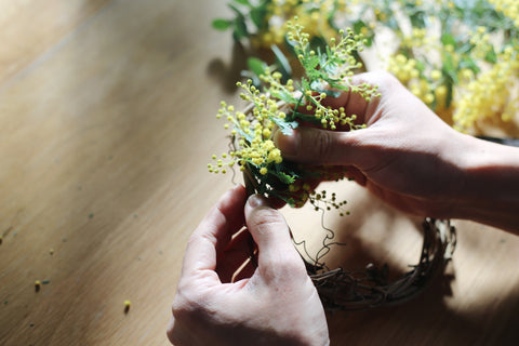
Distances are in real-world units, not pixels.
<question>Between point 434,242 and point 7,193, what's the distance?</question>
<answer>41.6 centimetres</answer>
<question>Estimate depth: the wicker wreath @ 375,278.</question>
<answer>50.0 centimetres</answer>
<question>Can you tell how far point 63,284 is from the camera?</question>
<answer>51.7 centimetres</answer>
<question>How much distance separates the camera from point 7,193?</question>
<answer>55.2 centimetres</answer>
